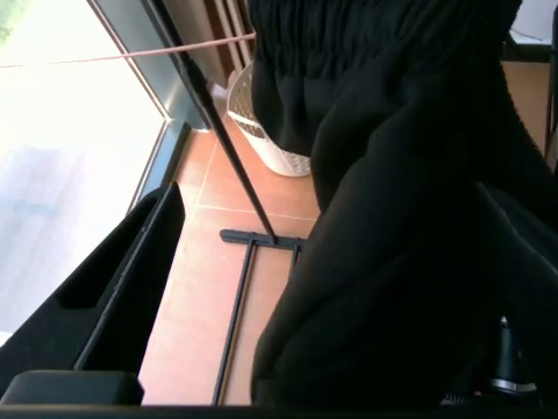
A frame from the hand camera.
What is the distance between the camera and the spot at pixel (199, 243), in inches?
Its depth is about 54.5 in.

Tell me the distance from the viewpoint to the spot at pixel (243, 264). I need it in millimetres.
I'd estimate 1310 mm.

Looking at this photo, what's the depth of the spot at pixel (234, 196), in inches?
Approximately 56.9 in.

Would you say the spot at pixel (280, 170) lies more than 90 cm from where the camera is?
yep

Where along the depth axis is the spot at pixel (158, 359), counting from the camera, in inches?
The camera is 48.6 in from the spot at pixel (158, 359).

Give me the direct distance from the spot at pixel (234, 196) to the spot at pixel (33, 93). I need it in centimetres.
Roughly 68.9 cm.

